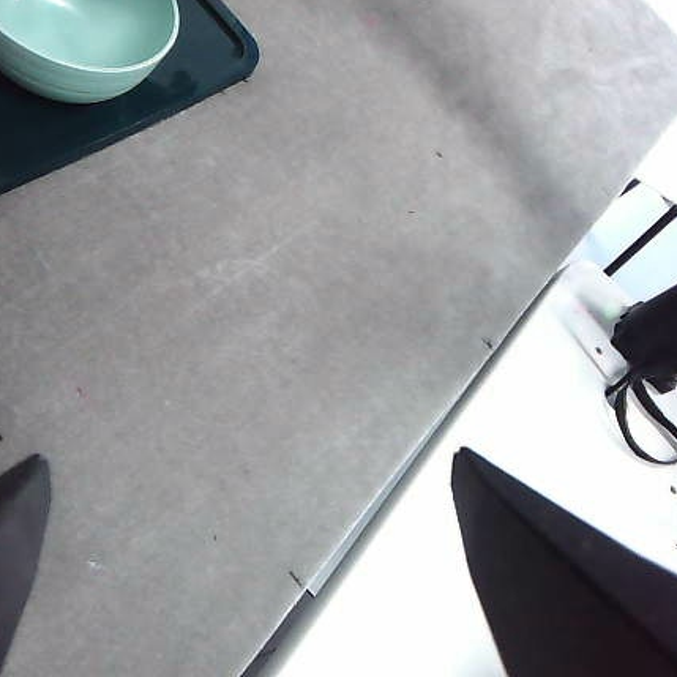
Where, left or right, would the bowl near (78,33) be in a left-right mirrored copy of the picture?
Right

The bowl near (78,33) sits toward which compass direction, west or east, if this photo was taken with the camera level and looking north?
West

